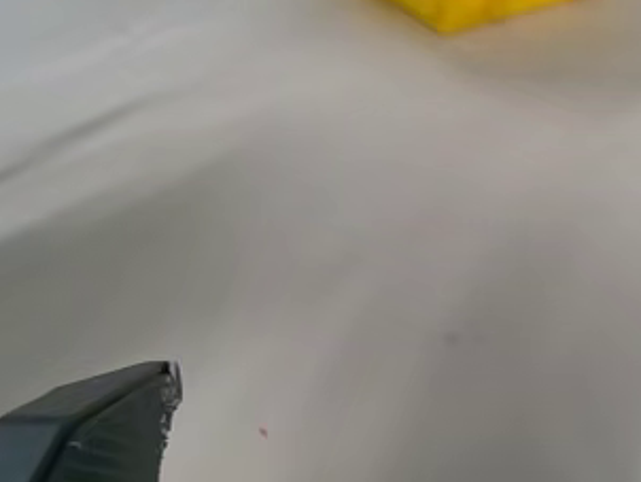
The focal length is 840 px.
Am I right that the point at [306, 415] is closer to the camera than the point at [143, 442], or not? Return a boolean.
false
I want to know how far the point at [22, 134] is from the camera. In millimeters, please. Don't use digits.
four hundred twenty-two millimetres
camera to the point at [427, 211] distance pls
In millimeters, please. Don't use digits.
three hundred seventy-three millimetres
Tell me how far it is between the point at [119, 474] and the point at [22, 134]. In millimeters, please. Don't use digits.
three hundred sixty-four millimetres
